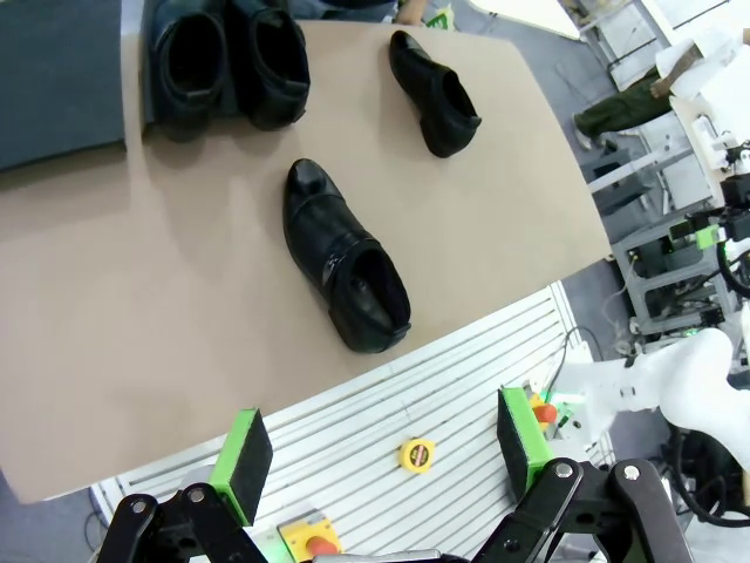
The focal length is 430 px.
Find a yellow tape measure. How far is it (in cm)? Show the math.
Position in the image: (416, 453)
Endpoints: (411, 472), (419, 437)
Apparent span = √((419 − 411)² + (472 − 437)²) = 36 px
Physical span ≈ 6.2 cm
Depth = focal length × physical span ÷ apparent span = 430 × 6.2 ÷ 36 = 74.1 cm
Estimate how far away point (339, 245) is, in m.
0.49
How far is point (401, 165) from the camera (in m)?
0.67
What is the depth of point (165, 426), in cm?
42.6
